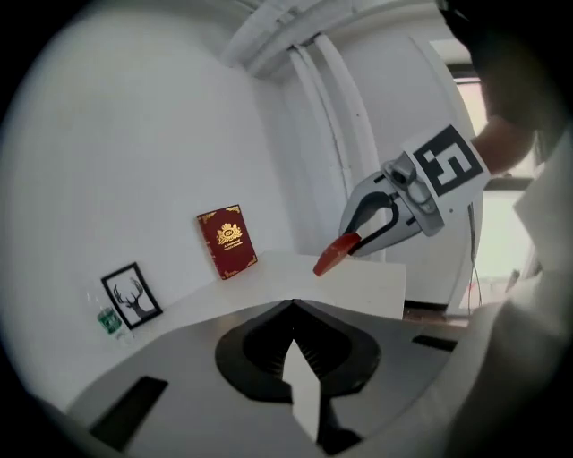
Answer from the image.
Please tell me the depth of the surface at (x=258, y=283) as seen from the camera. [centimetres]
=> 43 centimetres
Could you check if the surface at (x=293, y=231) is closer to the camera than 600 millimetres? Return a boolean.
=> false
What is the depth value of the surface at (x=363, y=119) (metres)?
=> 0.48 metres
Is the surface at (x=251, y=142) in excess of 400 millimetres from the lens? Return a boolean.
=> true
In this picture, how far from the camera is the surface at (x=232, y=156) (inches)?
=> 22 inches
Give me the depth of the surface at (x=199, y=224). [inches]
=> 19 inches
